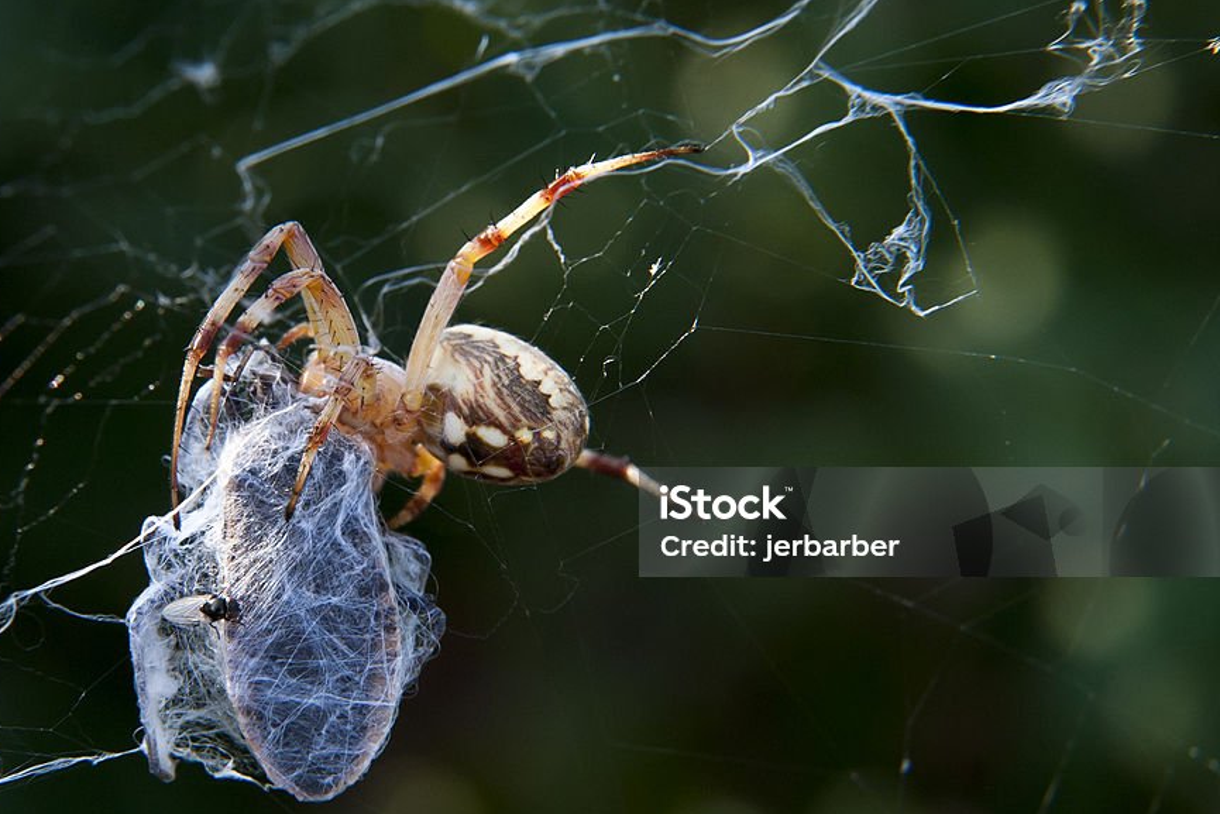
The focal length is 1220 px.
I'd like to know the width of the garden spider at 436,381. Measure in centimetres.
~1.8 cm
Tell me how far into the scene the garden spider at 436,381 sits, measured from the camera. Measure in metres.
~0.058 m
